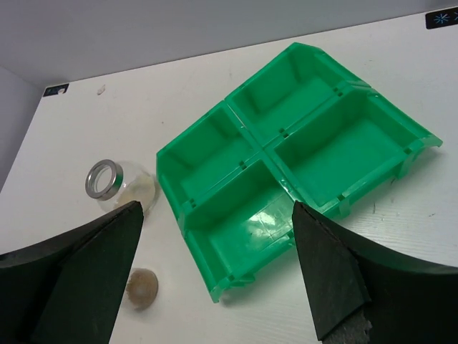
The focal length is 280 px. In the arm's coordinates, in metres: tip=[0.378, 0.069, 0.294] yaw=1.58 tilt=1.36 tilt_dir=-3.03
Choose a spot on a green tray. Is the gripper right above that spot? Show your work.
Green tray: at (304, 132)
Where the gripper would land: (307, 270)
Error right in the image: about 0.027 m
Error up in the image: about 0.173 m
Image right, in the arm's axes = (cos(yaw), sin(yaw)) = (cos(1.58), sin(1.58)) = (-0.009, 1.000)
Image up, in the arm's axes = (-sin(yaw), cos(yaw)) = (-1.000, -0.009)
Move = error right * image right + error up * image up = 0.027 * (-0.009, 1.000) + 0.173 * (-1.000, -0.009) = (-0.173, 0.025) m
Target = tip + move = (0.378, 0.069) + (-0.173, 0.025) = (0.205, 0.094) m
Distance to move = sqrt((-0.173)^2 + 0.025^2) = 0.175 m
Lined up (within 0.02 m)? 0.175 >= 0.02, so no
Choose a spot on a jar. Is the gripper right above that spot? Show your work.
Jar: at (115, 184)
Where the gripper would land: (307, 270)
Error right in the image: about -0.269 m
Error up in the image: about 0.130 m
Image right, in the arm's axes = (cos(yaw), sin(yaw)) = (cos(1.58), sin(1.58)) = (-0.009, 1.000)
Image up, in the arm's axes = (-sin(yaw), cos(yaw)) = (-1.000, -0.009)
Move = error right * image right + error up * image up = -0.269 * (-0.009, 1.000) + 0.130 * (-1.000, -0.009) = (-0.128, -0.270) m
Target = tip + move = (0.378, 0.069) + (-0.128, -0.270) = (0.250, -0.201) m
Distance to move = sqrt((-0.128)^2 + (-0.270)^2) = 0.299 m
Lined up (within 0.02 m)? 0.299 >= 0.02, so no
